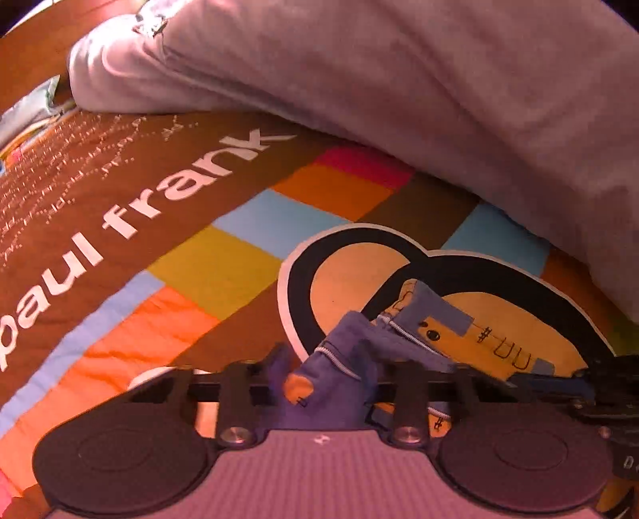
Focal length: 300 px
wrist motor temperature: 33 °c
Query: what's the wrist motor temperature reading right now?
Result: 33 °c
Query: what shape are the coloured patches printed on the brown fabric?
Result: mostly squares and rectangles
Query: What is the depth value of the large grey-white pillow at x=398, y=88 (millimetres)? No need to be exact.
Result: around 176 mm
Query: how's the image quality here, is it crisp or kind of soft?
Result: it's a bit soft and smeary, with fine details blurred.
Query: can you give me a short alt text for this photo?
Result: gripper over folded clothing on a colourful bedspread
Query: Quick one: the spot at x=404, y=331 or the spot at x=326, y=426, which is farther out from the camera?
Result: the spot at x=404, y=331
